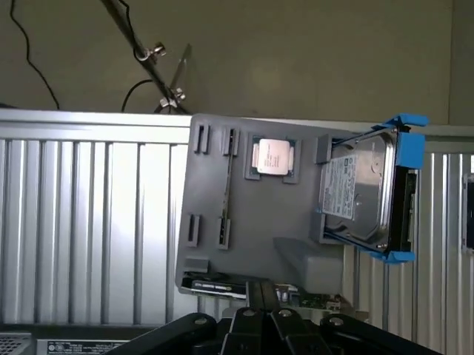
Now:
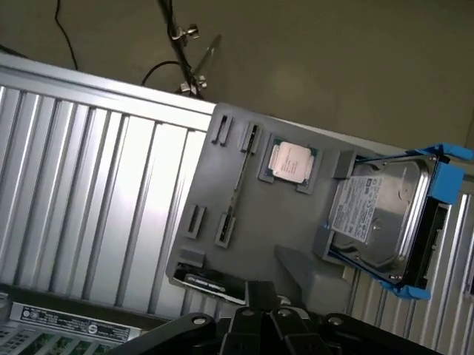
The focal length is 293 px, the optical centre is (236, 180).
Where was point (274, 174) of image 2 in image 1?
[259, 171]
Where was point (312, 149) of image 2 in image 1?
[290, 141]
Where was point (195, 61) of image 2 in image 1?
[169, 74]
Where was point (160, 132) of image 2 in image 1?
[144, 152]
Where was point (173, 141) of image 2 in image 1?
[159, 158]
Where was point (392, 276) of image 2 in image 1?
[378, 246]
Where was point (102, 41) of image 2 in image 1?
[77, 72]
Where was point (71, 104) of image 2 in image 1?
[55, 143]
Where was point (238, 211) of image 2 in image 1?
[231, 212]
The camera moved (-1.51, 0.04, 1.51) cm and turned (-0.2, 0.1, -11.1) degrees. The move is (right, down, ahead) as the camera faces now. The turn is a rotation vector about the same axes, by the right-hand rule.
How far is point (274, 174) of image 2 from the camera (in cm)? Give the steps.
Match in image 1: (259, 171)
Lens distortion: small
With the camera's turn undone = (259, 171) rotated by (0.2, -0.1, 11.1) degrees = (260, 175)
Disparity in x = 260 - 274 = -14 px
Pixels from centre = 260 - 236 = 24 px
Depth = (focal length · move right - pixels from centre · move ahead) / disparity = (293 · (-1.51) - 24 · 1.51) / (-14) = (-442.43 - 36.24) / (-14) = -478.67 / (-14) = 34.2 cm
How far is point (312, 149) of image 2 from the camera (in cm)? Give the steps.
Match in image 1: (290, 141)
Lens distortion: small
With the camera's turn undone = (290, 141) rotated by (0.2, -0.1, 11.1) degrees = (296, 151)
Disparity in x = 296 - 312 = -16 px
Pixels from centre = 296 - 236 = 60 px
Depth = (focal length · move right - pixels from centre · move ahead) / disparity = (293 · (-1.51) - 60 · 1.51) / (-16) = (-442.43 - 90.6) / (-16) = -533.03 / (-16) = 33.3 cm
